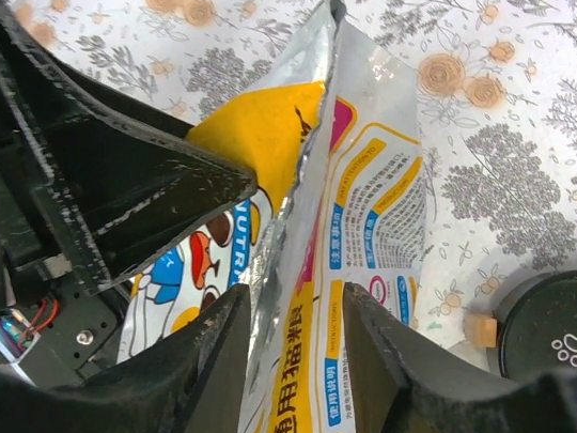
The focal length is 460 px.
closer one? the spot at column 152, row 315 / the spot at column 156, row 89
the spot at column 152, row 315
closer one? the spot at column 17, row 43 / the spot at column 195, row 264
the spot at column 17, row 43
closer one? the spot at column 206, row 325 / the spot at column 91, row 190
the spot at column 206, row 325
